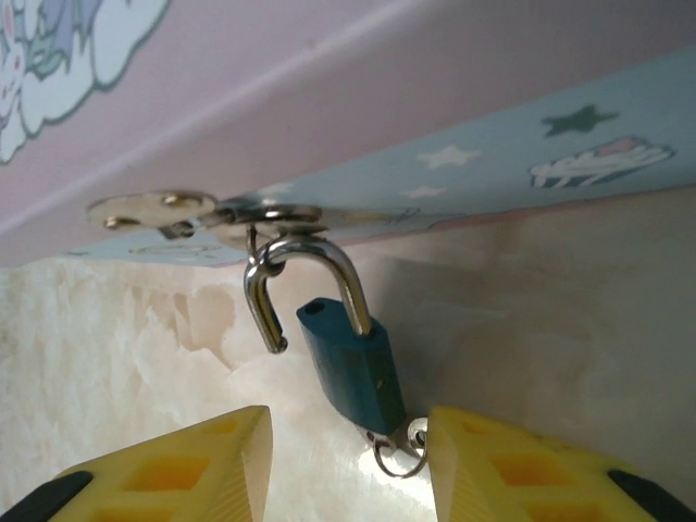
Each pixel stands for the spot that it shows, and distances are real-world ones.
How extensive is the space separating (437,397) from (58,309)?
24.8 centimetres

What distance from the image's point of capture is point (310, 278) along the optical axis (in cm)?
12.7

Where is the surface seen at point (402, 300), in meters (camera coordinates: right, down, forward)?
(0.014, 0.009, 0.107)

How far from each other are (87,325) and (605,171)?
0.24m

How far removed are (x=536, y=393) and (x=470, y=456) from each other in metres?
0.03

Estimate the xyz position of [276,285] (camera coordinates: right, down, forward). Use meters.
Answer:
(-0.023, 0.006, 0.136)

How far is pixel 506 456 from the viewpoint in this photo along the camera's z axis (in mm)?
70

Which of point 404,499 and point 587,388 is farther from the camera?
point 404,499

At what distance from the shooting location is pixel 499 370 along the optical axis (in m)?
0.09

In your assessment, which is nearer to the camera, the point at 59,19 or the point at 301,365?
the point at 59,19

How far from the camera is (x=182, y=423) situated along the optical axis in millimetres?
165

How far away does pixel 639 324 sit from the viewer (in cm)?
7.6

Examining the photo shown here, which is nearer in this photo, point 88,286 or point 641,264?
point 641,264

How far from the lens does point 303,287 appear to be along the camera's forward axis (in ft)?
0.42

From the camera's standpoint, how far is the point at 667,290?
0.07m

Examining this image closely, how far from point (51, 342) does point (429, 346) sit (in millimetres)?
254

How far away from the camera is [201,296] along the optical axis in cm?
16.1

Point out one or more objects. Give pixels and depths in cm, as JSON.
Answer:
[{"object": "padlock", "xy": [352, 370], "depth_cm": 8.9}, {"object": "key", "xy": [395, 458], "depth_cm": 10.6}]
